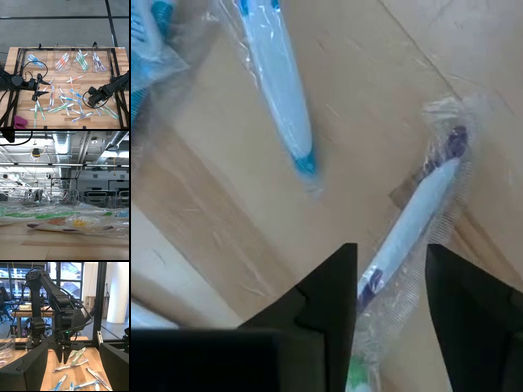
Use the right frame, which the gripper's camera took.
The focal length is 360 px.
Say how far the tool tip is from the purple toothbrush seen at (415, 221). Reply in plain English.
3.2 centimeters, roughly.
